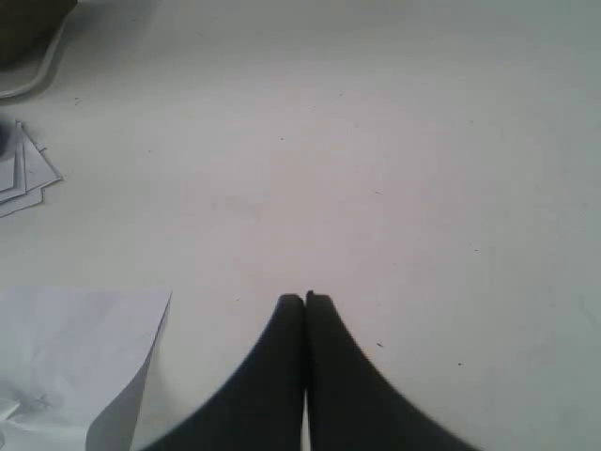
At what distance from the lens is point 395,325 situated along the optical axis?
261 mm

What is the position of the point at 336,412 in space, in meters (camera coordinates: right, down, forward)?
(0.006, 0.030, 0.068)

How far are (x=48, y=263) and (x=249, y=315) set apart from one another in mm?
144

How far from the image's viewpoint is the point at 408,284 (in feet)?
0.920

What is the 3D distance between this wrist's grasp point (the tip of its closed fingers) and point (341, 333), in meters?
0.027

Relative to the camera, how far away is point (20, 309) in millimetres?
283

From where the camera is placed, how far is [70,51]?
538 millimetres

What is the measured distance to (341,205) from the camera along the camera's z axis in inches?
13.13

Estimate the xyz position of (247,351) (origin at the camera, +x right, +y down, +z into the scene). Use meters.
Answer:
(-0.028, 0.081, 0.255)

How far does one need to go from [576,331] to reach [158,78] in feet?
1.394

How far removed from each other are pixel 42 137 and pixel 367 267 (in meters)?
0.315

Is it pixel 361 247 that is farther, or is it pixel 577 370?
pixel 361 247

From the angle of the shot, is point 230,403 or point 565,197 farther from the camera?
point 565,197

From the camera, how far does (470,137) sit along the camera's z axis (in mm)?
384

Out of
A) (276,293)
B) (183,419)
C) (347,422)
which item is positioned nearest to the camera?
(347,422)

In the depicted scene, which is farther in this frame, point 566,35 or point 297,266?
point 566,35

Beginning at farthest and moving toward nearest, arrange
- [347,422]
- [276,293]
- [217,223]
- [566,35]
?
[566,35], [217,223], [276,293], [347,422]

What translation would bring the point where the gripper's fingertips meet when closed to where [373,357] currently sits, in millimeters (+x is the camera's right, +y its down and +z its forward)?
(38, 50, 129)

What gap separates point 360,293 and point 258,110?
22.1 cm

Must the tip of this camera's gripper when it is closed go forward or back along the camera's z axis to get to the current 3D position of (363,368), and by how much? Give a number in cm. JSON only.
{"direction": "back", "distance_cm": 3.8}

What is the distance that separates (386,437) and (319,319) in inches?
1.58

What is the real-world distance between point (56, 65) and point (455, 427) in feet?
1.701

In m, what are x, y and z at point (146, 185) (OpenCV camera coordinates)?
(-0.118, -0.015, 0.361)

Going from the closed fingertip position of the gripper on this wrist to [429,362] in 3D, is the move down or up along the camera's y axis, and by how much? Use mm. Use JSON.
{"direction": "down", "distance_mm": 51}

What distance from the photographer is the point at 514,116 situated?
0.401m

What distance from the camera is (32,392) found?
243 millimetres

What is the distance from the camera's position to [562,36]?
500 millimetres
